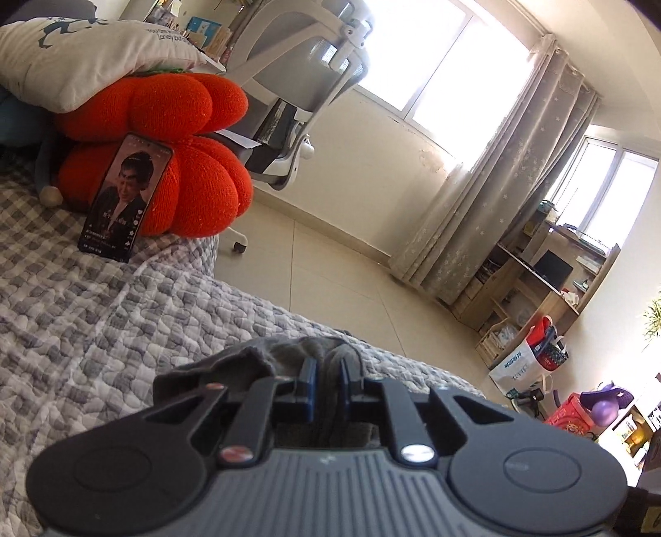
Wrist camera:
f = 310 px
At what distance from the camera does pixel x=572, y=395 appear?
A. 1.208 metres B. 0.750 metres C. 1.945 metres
A.
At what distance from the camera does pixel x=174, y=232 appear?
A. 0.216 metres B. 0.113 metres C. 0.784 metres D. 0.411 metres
D.
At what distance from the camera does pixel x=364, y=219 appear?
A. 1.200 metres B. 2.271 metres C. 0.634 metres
B.
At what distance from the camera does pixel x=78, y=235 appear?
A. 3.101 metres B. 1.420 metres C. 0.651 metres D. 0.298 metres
D.
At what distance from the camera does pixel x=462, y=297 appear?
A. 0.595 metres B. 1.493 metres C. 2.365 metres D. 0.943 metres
C.
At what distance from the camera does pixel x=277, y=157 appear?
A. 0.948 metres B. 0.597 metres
A.
